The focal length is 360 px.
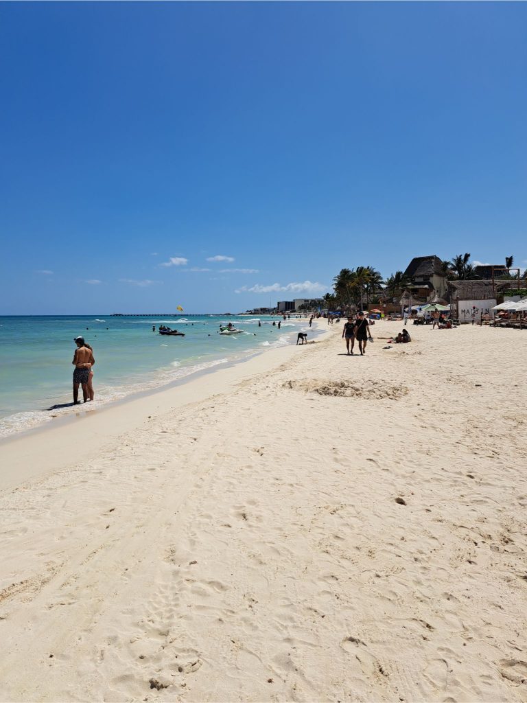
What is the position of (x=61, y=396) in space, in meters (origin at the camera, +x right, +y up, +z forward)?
(-6.68, -1.49, 11.88)

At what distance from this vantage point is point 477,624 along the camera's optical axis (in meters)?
2.40

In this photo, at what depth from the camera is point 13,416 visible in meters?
9.30

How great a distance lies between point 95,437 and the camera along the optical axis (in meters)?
7.25

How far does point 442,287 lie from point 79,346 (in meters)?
71.0

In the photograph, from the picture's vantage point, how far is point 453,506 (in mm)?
3801

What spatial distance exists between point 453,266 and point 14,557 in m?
81.2

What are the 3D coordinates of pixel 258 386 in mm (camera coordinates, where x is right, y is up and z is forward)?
(-154, -1039, 10766)

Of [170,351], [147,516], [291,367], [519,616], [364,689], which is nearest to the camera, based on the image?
[364,689]

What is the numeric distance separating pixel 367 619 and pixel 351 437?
11.7 ft

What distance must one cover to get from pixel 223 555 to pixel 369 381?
755 cm

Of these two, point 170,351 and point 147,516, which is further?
point 170,351

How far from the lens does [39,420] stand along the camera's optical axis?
8.90 m

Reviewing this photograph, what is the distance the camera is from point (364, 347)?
17.3 metres

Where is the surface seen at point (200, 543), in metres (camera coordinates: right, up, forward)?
(-0.58, -1.76, 3.29)

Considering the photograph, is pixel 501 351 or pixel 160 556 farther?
pixel 501 351

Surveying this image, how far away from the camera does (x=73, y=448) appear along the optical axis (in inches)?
261

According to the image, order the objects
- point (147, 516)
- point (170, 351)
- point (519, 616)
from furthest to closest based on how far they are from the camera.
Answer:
1. point (170, 351)
2. point (147, 516)
3. point (519, 616)

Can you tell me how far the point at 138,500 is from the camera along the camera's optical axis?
4109 mm

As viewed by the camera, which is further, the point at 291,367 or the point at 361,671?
the point at 291,367

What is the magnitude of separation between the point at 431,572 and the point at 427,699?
101 centimetres

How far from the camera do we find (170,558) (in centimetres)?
308

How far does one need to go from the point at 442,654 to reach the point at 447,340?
2193 centimetres
